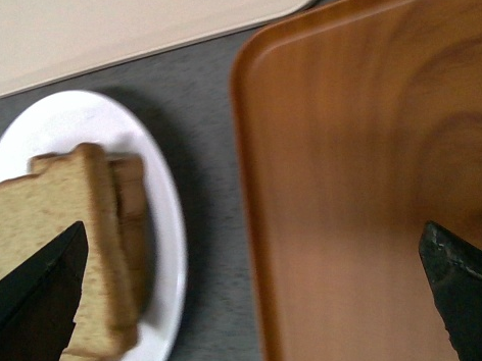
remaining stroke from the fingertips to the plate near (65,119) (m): 0.19
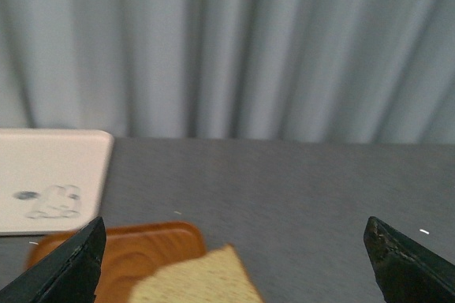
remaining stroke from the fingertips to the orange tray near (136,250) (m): 0.22
